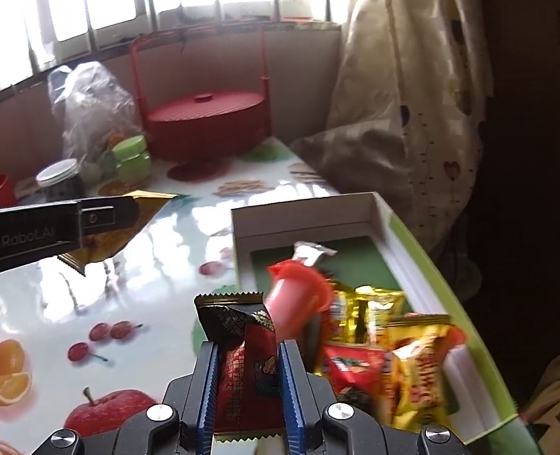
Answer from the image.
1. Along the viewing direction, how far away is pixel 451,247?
about 68.8 centimeters
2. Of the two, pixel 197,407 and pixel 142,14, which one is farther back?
pixel 142,14
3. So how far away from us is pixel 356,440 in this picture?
about 6.0 centimeters
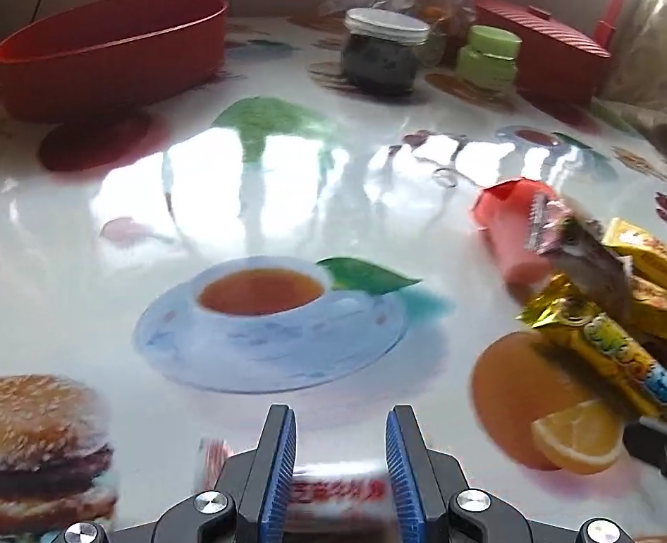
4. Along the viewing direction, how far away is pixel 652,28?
about 56.2 centimeters
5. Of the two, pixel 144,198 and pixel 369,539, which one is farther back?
pixel 144,198
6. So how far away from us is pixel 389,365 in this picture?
about 16.4 centimeters
